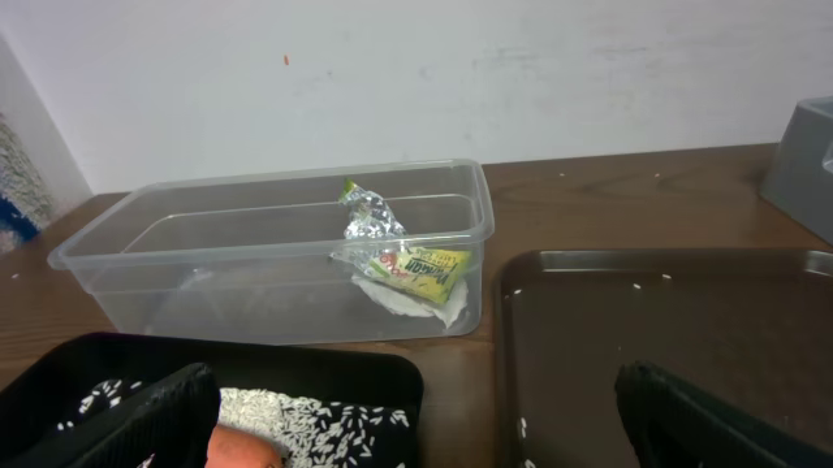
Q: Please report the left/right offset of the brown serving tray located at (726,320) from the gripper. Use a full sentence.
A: Lining my fingers up with the brown serving tray located at (726,320) takes a sideways move of 0.230 m to the right.
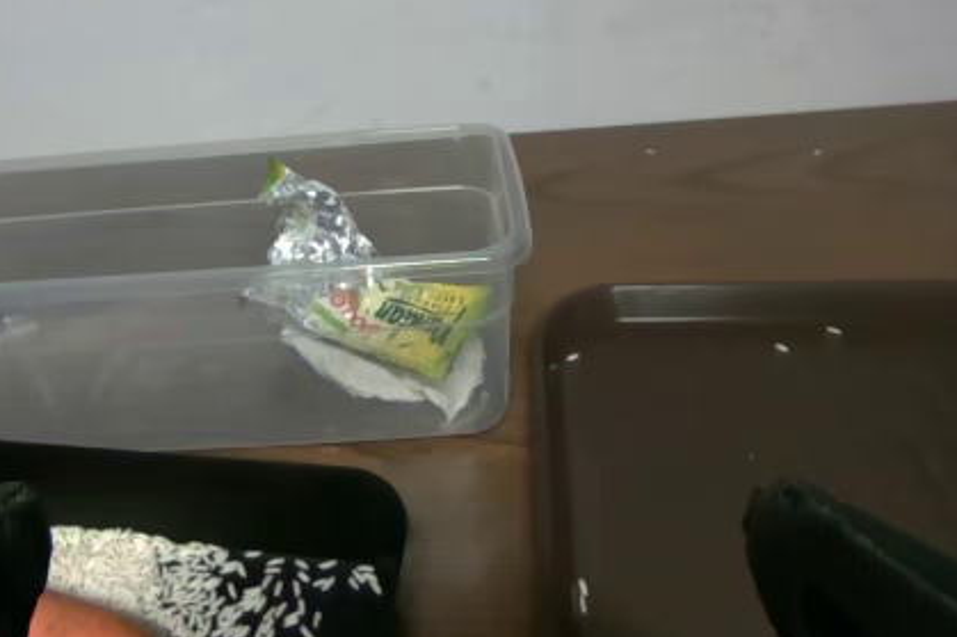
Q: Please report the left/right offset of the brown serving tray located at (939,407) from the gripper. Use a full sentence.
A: Lining my fingers up with the brown serving tray located at (939,407) takes a sideways move of 0.230 m to the right.
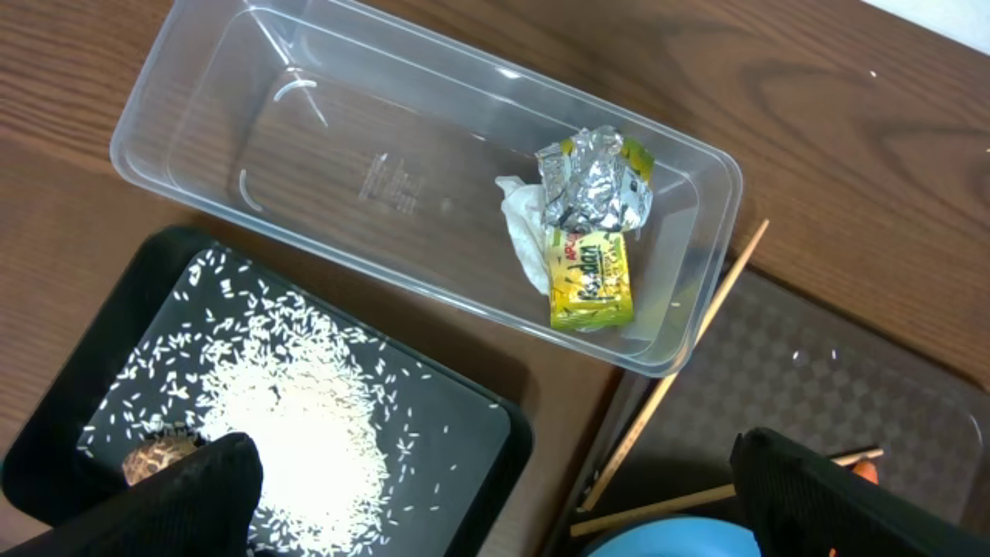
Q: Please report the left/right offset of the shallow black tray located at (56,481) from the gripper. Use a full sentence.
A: Lining my fingers up with the shallow black tray located at (56,481) takes a sideways move of 0.277 m to the left.
